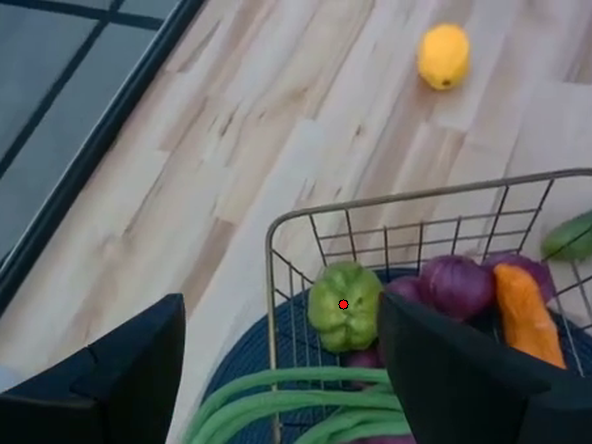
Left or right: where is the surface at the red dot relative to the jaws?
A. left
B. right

B.

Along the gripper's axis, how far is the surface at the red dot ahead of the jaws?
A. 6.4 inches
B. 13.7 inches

A.

